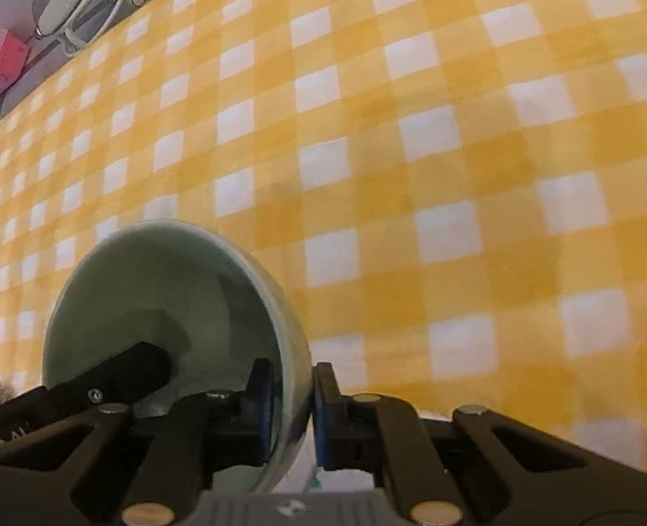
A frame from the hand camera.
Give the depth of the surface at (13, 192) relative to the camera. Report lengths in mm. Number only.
467
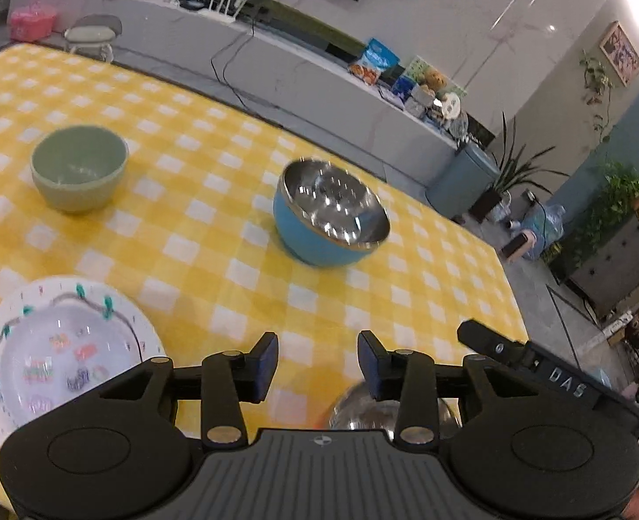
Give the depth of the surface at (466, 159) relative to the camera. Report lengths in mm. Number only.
1494
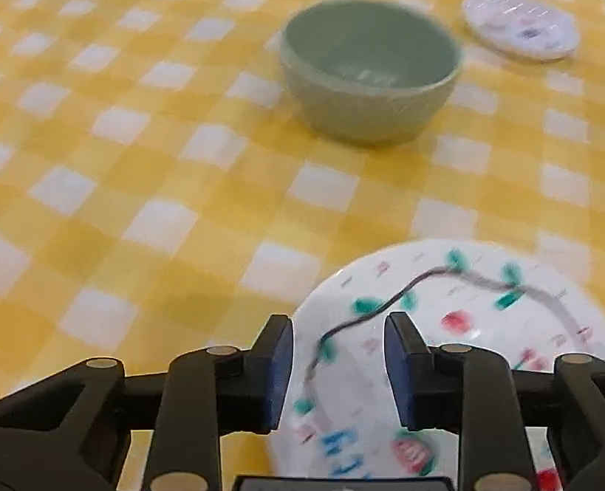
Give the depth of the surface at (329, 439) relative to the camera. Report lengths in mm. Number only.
180
